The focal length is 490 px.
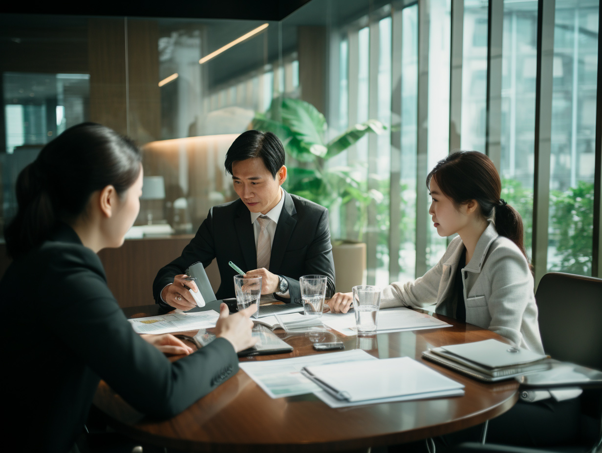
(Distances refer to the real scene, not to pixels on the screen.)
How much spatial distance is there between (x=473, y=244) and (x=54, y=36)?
4264 mm

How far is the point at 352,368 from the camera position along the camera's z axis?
1.20 metres

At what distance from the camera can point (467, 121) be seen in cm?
388

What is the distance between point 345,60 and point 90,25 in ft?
8.11

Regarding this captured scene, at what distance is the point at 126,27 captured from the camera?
15.1ft

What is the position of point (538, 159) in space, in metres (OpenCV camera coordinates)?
(1.41, -0.40, 2.93)

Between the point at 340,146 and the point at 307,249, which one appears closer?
the point at 307,249

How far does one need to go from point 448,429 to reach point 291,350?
53 centimetres

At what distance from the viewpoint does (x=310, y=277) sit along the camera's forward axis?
1.64 m

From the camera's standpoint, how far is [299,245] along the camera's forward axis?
2.42 metres

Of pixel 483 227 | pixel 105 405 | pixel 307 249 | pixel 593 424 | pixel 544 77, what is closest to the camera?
pixel 105 405

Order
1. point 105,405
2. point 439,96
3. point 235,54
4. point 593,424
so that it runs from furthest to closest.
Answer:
point 235,54 → point 439,96 → point 593,424 → point 105,405

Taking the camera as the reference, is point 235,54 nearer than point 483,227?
No

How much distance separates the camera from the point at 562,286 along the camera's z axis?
177 cm

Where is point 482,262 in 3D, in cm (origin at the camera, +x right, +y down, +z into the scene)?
(66, 13, 178)

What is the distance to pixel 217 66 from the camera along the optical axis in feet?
15.8

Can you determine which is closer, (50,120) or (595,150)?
(595,150)

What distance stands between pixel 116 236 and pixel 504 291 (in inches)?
48.3

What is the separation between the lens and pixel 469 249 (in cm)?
193

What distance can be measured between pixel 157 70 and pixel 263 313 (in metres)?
3.56

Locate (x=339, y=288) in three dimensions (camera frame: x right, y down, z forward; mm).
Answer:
(355, 569, 4504)

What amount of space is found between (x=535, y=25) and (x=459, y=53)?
2.11ft

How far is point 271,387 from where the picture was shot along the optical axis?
43.6 inches
